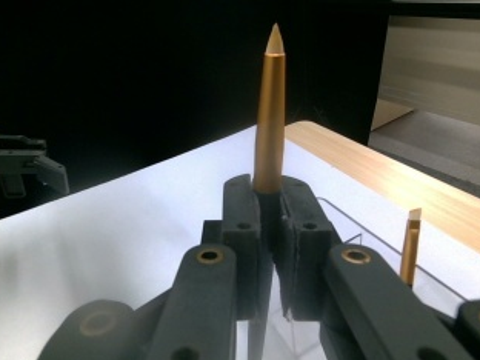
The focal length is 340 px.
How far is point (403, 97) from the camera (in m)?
1.498
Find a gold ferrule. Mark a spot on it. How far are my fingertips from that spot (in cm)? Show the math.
Where the fingertips would meet: pixel (261, 201), depth ≈ 11.2 cm
Gold ferrule: pixel (270, 133), depth ≈ 9.1 cm
Ahead = object depth − fingertip depth = 9.1 − 11.2 = -2.1 cm
Right of the fingertips ≈ 0.1 cm
Down from the fingertips ≈ -2.0 cm
Distance = √(ahead² + right² + down²) = √((-2.1)² + 0.1² + (-2.0)²) = 2.9 cm
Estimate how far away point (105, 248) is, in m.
0.386
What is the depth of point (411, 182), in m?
0.432
